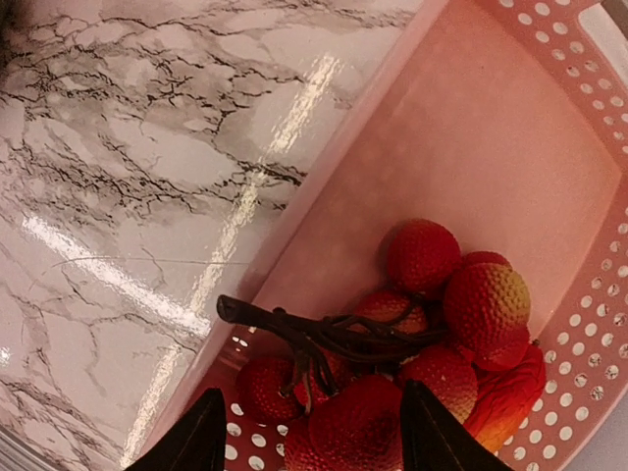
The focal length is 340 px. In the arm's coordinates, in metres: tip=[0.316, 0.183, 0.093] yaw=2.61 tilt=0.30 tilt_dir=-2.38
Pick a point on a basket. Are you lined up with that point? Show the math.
Basket: at (487, 130)
Spot straight below the gripper: (294, 305)
Gap right in the picture: about 0.110 m
Gap up in the picture: about 0.096 m
Picture right, in the arm's axes = (cos(yaw), sin(yaw)) = (cos(2.61), sin(2.61)) = (-0.862, 0.507)
Picture up, in the arm's axes = (-sin(yaw), cos(yaw)) = (-0.507, -0.862)
Move = gap right * picture right + gap up * picture up = 0.110 * (-0.862, 0.507) + 0.096 * (-0.507, -0.862) = (-0.143, -0.027) m
Goal = tip + move = (0.316, 0.183) + (-0.143, -0.027) = (0.173, 0.156) m
Length of the move = sqrt((-0.143)^2 + (-0.027)^2) = 0.146 m
Lined up (within 0.02 m)? 0.146 >= 0.02, so no
